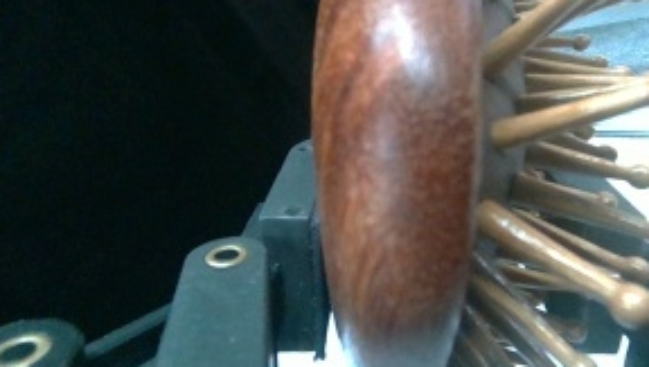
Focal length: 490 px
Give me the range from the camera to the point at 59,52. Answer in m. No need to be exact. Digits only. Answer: 1.09
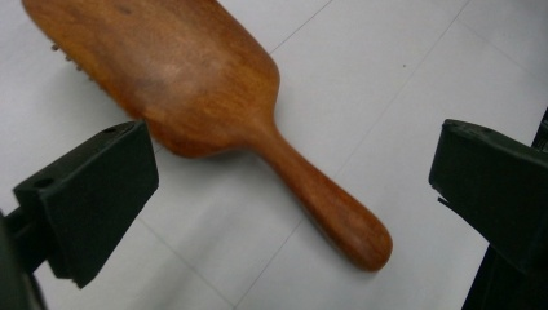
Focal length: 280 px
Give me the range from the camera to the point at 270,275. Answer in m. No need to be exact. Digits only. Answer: 0.16
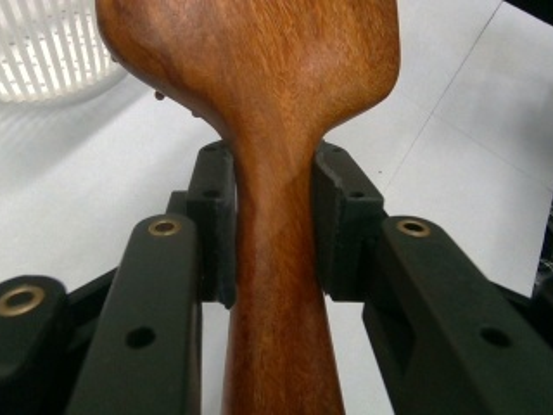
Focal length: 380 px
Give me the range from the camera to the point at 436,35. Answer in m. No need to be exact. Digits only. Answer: 0.38
